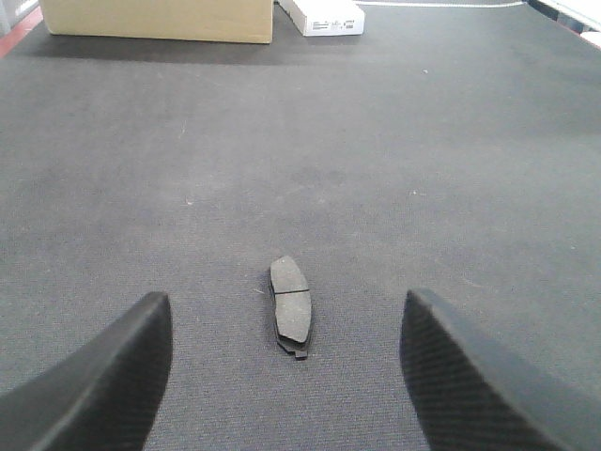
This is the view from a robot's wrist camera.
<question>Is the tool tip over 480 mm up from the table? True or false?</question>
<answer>false</answer>
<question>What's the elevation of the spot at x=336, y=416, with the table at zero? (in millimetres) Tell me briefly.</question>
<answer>Its height is 0 mm.</answer>
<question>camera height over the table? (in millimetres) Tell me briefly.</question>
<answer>The camera is at 337 mm.</answer>
